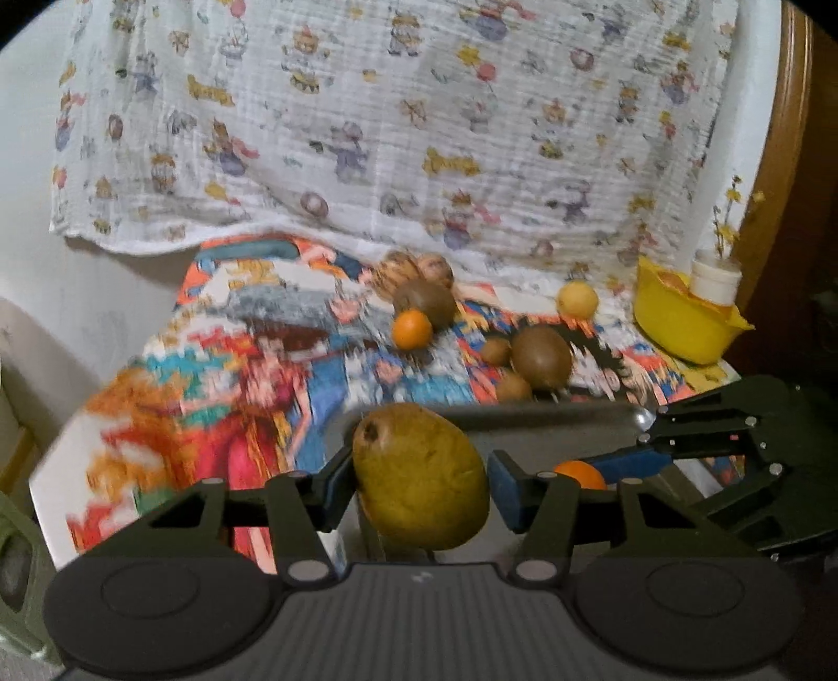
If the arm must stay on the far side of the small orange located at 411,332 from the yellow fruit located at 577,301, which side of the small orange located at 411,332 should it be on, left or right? left
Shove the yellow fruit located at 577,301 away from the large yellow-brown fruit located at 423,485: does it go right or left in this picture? right
